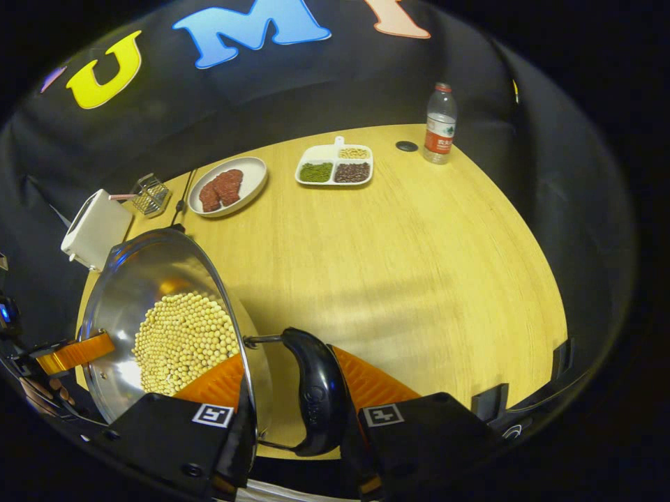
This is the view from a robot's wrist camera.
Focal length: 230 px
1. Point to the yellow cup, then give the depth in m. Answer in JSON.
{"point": null, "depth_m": null}
2. Where in the image do you see the pot, and how far from the camera (in m)? Answer in JSON.
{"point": [162, 314], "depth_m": 0.182}
